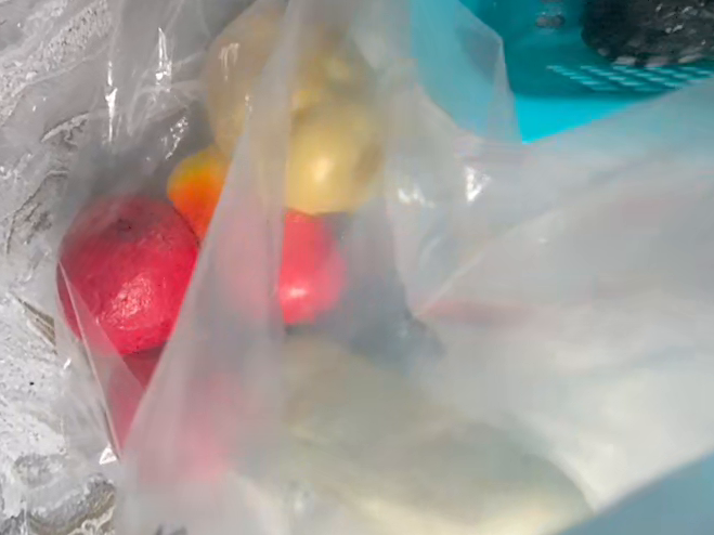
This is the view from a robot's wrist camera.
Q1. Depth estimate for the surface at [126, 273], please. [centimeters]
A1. 27.3

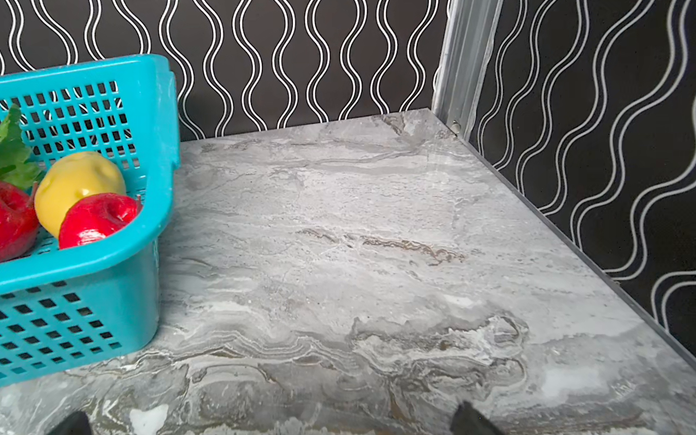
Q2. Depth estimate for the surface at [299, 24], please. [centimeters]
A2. 41.4

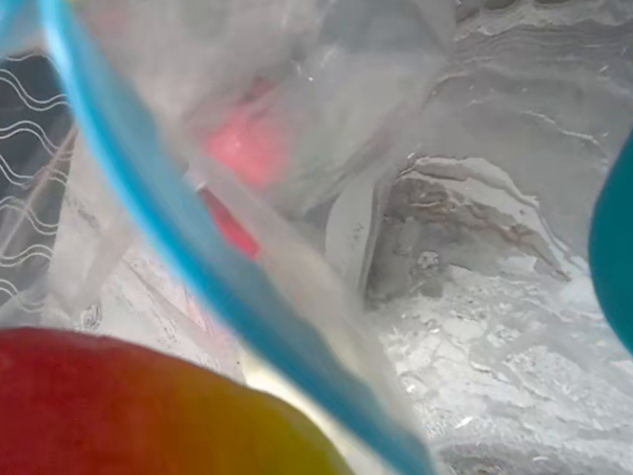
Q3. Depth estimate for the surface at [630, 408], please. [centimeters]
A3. 24.0

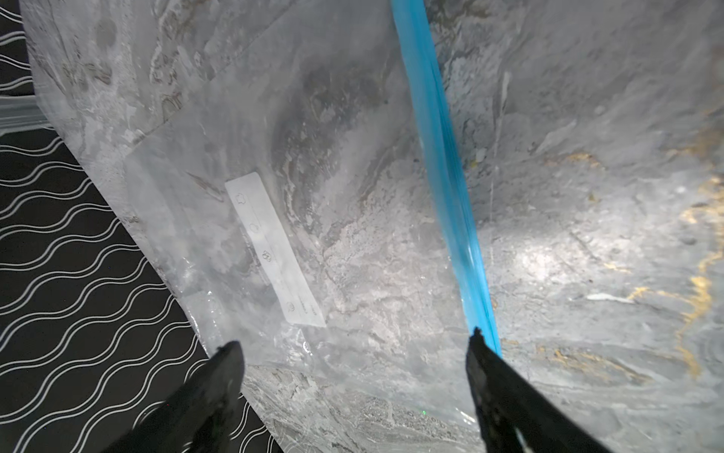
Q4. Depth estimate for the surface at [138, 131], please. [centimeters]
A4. 26.2

